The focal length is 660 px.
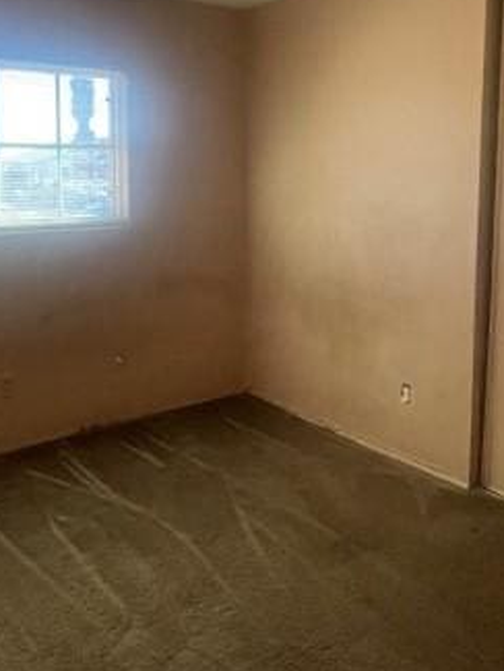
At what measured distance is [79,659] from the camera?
2.11 m

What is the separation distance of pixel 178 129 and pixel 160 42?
51cm

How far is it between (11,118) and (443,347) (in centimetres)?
244

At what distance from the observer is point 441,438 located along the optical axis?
3.37 m

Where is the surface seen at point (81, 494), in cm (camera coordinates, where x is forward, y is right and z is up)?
(307, -79, -69)

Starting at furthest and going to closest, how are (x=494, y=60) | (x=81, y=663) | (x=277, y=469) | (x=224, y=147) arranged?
(x=224, y=147)
(x=277, y=469)
(x=494, y=60)
(x=81, y=663)

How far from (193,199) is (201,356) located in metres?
0.99

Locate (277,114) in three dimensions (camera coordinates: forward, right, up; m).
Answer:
(3.88, 0.15, 1.36)

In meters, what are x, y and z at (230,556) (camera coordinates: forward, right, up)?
(2.68, -0.10, -0.81)

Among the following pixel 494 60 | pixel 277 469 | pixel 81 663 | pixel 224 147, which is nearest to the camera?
pixel 81 663

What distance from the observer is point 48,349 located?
3514mm

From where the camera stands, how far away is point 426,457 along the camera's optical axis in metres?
3.46

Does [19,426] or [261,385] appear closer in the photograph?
[19,426]

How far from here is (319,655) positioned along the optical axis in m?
2.20

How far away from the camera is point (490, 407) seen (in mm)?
3212

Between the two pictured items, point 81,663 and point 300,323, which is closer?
point 81,663

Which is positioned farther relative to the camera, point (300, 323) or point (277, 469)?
point (300, 323)

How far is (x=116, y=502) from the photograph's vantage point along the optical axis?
9.87 ft

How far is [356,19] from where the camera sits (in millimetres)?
3322

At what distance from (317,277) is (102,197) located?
4.35 ft

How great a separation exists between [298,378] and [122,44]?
222 centimetres

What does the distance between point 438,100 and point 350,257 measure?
3.13 ft

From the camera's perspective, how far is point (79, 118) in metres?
3.44
